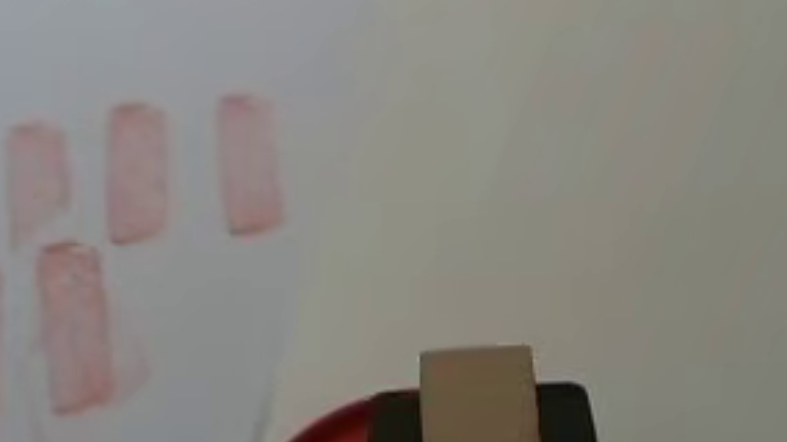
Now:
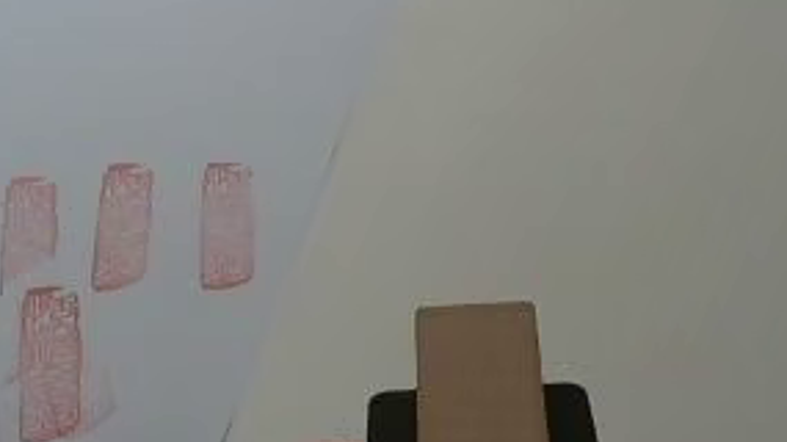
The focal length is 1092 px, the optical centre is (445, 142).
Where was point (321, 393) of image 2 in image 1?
[368, 344]
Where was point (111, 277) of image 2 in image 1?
[131, 229]
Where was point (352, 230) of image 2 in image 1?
[385, 160]
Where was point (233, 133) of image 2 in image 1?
[247, 62]
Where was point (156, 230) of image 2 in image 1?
[174, 173]
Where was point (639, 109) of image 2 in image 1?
[680, 11]
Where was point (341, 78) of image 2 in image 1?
out of view
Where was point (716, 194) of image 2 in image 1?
[770, 99]
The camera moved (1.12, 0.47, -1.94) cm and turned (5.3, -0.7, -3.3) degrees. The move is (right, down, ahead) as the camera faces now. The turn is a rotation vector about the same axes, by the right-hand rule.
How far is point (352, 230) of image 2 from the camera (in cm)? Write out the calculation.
Same point in image 1: (385, 160)
Lens distortion: small
Without the rotation = (385, 160) rotated by (-5.3, 0.7, 3.3) degrees = (394, 258)
Disparity in x = 394 - 352 = 42 px
Pixels from centre = 394 - 445 = -51 px
Depth = (focal length * move right - pixels from centre * move ahead) / disparity = (1092 * 1.12 - (-51) * (-1.94)) / 42 = (1223.04 - 98.94) / 42 = 1124.1 / 42 = 26.8 cm
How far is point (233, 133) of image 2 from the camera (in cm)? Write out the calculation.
Same point in image 1: (247, 62)
Lens distortion: small
Without the rotation = (247, 62) rotated by (-5.3, 0.7, 3.3) degrees = (263, 152)
Disparity in x = 263 - 233 = 30 px
Pixels from centre = 263 - 445 = -182 px
Depth = (focal length * move right - pixels from centre * move ahead) / disparity = (1092 * 1.12 - (-182) * (-1.94)) / 30 = (1223.04 - 353.08) / 30 = 869.96 / 30 = 29.0 cm
